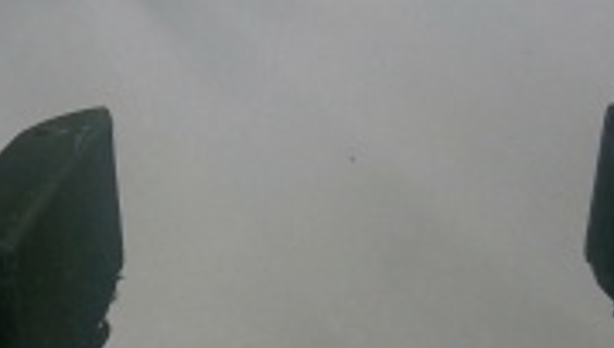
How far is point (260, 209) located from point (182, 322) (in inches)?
1.52

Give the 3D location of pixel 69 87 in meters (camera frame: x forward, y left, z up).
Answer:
(0.244, 0.078, 0.029)

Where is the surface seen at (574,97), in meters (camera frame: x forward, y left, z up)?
(0.222, -0.080, 0.023)

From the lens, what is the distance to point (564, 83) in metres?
0.225

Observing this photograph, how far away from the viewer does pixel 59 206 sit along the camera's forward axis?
8.0 centimetres

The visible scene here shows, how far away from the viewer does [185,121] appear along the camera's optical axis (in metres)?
0.232

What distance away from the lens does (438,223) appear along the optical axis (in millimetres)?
206

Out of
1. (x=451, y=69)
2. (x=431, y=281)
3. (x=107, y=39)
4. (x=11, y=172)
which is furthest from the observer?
(x=107, y=39)

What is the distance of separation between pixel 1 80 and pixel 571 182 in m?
0.185

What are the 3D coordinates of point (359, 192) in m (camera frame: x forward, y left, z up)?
(0.213, -0.015, -0.005)

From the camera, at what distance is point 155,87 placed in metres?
0.240

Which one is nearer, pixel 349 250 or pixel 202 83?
pixel 349 250

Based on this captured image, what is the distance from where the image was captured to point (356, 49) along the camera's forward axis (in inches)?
9.44

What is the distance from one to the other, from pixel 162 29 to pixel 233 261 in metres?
0.092

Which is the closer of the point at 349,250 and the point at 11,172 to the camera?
the point at 11,172

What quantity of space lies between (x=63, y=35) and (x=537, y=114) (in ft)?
0.525

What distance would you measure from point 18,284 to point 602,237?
72mm

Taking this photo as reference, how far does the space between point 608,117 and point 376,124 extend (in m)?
0.130

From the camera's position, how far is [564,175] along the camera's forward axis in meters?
0.209

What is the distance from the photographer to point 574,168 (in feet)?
0.689

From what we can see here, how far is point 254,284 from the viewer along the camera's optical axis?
202 millimetres

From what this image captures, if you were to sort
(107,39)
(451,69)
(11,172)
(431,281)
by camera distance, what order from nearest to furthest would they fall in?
(11,172) < (431,281) < (451,69) < (107,39)

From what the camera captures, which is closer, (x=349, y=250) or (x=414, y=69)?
(x=349, y=250)
